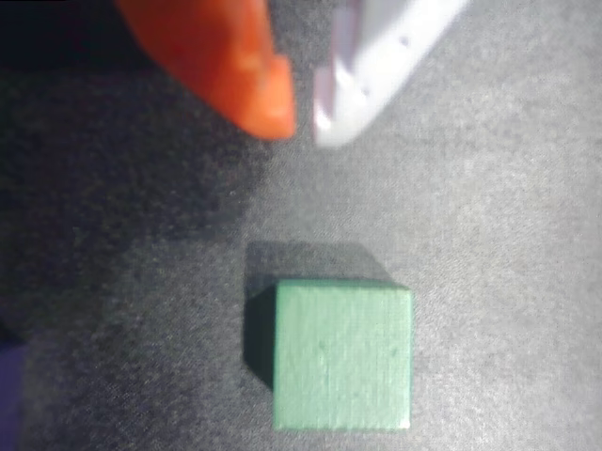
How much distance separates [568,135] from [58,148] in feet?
0.248

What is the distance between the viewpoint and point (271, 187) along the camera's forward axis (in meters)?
0.089

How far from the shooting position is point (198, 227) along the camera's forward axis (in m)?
0.089

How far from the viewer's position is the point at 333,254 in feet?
0.290

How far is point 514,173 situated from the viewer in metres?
0.089

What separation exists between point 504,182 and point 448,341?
0.025 metres

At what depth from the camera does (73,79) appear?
0.090 meters

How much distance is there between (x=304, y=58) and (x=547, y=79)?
0.037m

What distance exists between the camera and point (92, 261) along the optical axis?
8.8 centimetres

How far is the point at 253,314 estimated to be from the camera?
0.088 m

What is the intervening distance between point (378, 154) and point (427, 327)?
2.6cm

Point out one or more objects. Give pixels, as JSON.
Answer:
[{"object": "green cube", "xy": [343, 355]}]

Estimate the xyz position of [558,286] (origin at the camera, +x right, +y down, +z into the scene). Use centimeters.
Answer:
(3.5, 0.9, 8.9)

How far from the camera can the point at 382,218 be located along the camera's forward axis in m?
0.089

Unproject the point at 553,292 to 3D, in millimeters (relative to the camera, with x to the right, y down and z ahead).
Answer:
(34, 10, 89)
